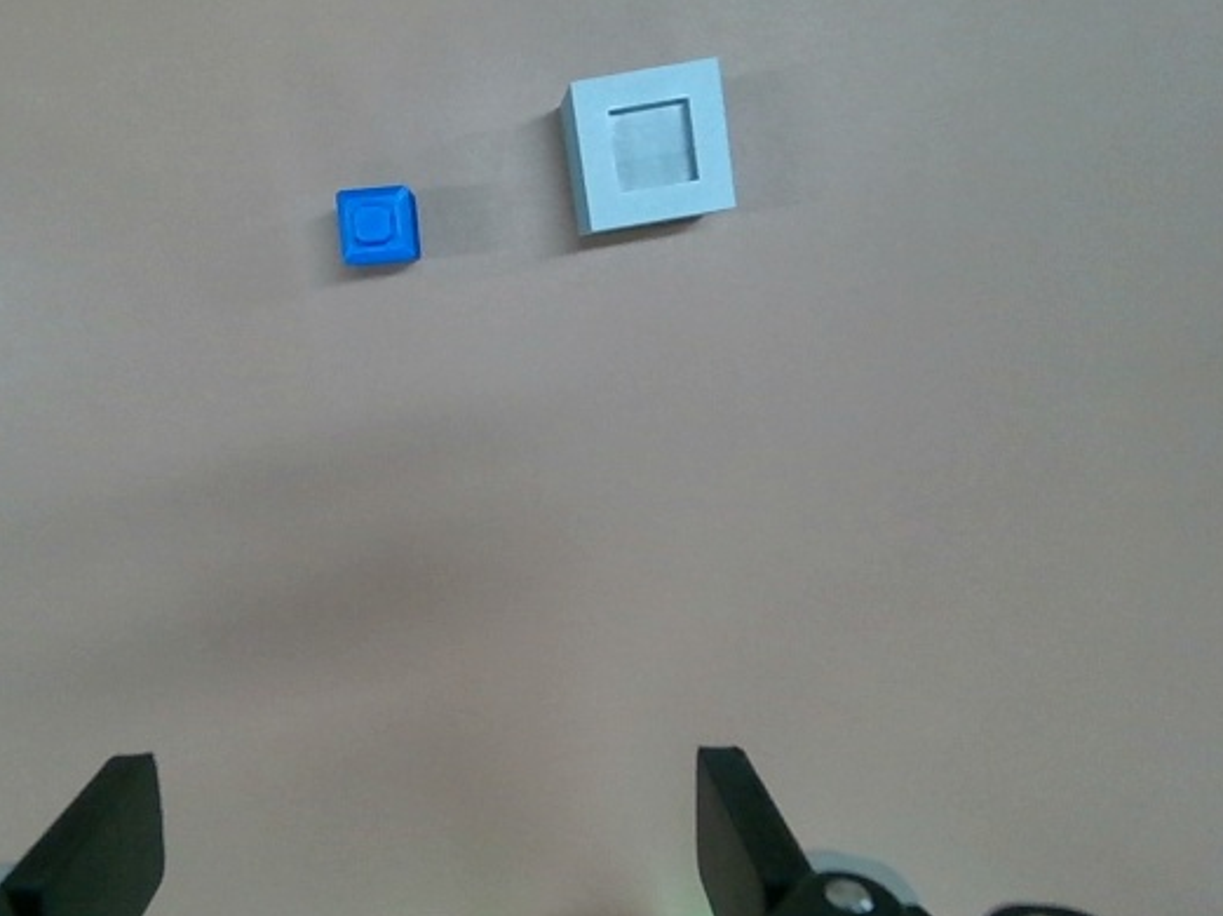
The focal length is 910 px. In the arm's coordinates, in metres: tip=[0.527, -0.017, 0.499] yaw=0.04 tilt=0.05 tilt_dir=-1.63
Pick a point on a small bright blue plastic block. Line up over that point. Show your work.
Small bright blue plastic block: pixel (376, 219)
Spot straight below the gripper: (486, 387)
Error right in the picture ≈ -0.062 m
Error up in the picture ≈ 0.115 m
Picture right, in the arm's axes = (cos(yaw), sin(yaw)) = (cos(0.04), sin(0.04)) = (0.999, 0.040)
Picture up, in the arm's axes = (-sin(yaw), cos(yaw)) = (-0.040, 0.999)
Move = error right × picture right + error up × picture up = -0.062 × (0.999, 0.040) + 0.115 × (-0.040, 0.999) = (-0.067, 0.112) m
Target = tip + move = (0.527, -0.017) + (-0.067, 0.112) = (0.460, 0.095) m
Distance to move = √((-0.067)² + 0.112²) = 0.131 m
Lined up before the move (within 0.02 m)? 0.131 ≥ 0.02, so no
